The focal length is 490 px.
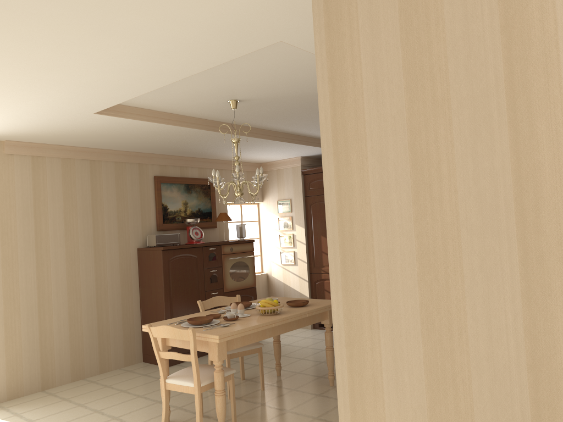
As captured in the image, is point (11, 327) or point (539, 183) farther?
point (11, 327)

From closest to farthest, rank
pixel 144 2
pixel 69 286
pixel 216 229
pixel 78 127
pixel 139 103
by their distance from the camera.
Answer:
pixel 144 2
pixel 139 103
pixel 78 127
pixel 69 286
pixel 216 229

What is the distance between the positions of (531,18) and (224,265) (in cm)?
518

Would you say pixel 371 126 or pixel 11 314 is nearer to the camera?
pixel 371 126

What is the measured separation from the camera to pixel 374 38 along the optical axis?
1730mm

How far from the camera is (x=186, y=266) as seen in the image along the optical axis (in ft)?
18.9

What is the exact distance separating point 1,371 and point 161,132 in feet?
8.96

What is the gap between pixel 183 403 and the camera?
4.28 m

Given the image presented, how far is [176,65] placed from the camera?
2948mm

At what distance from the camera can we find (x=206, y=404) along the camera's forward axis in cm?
422

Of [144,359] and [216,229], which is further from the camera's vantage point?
[216,229]

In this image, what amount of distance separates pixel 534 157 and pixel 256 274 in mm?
6235

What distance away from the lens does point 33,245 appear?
4906 millimetres

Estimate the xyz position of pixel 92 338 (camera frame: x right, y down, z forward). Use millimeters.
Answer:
(-2059, 1393, 5314)

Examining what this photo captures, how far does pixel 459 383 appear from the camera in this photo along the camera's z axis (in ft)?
5.08

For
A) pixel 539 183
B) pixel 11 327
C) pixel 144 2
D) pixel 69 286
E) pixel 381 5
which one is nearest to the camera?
pixel 539 183

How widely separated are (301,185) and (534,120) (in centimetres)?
570

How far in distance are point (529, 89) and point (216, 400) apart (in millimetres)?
2876

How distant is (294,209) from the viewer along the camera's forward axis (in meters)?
7.18

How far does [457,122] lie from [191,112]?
11.0 ft

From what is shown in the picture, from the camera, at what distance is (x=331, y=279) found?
6.10 ft

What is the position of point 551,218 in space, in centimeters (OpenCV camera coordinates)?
(76, 2, 137)

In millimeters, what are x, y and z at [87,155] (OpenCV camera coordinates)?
(-2147, -618, 5400)
